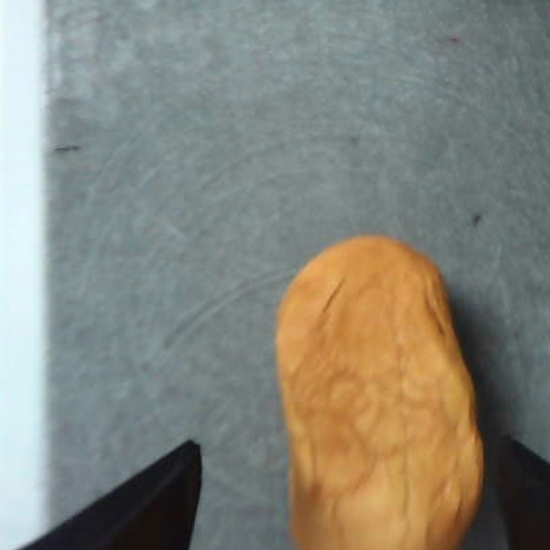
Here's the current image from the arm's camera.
end effector tip to the potato distance (centimetres) = 3
